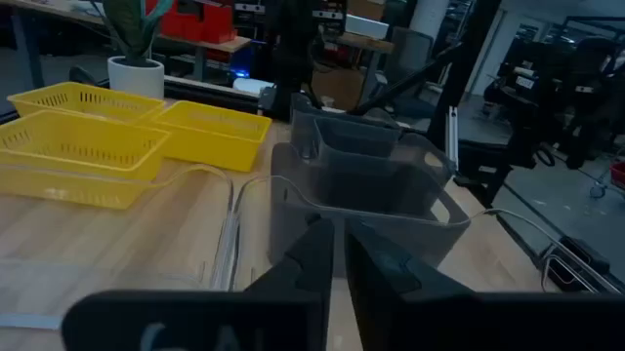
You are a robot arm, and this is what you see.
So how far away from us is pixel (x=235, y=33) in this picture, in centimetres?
249.6 cm
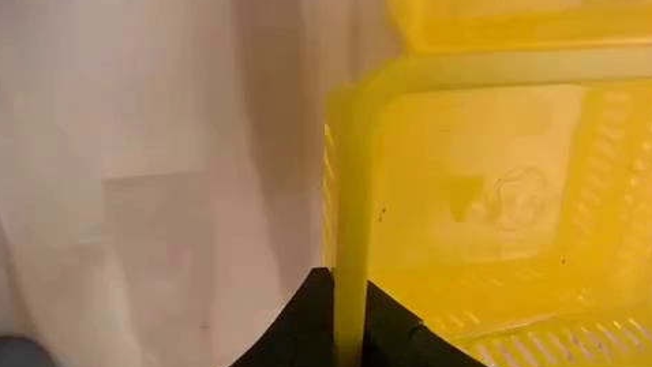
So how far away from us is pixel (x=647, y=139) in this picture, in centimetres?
22.1 cm
